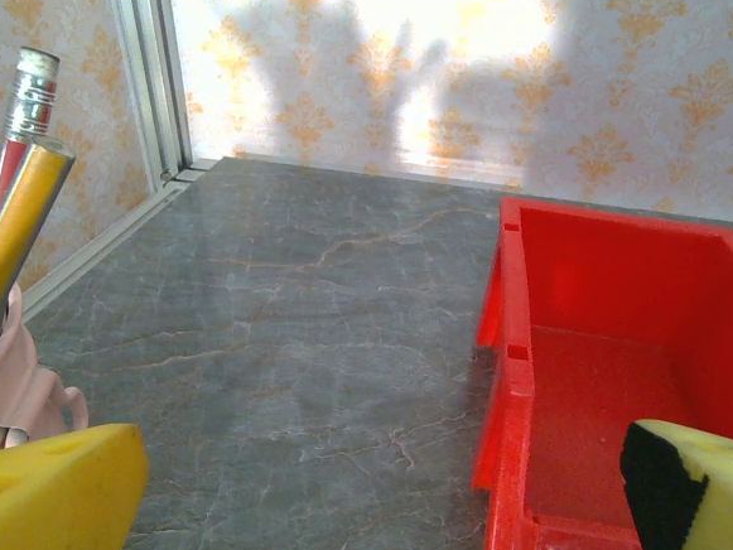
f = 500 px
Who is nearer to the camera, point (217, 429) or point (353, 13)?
point (217, 429)
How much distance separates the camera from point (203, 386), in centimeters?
25.2
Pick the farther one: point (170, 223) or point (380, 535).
point (170, 223)
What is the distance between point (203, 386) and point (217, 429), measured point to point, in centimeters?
2.9
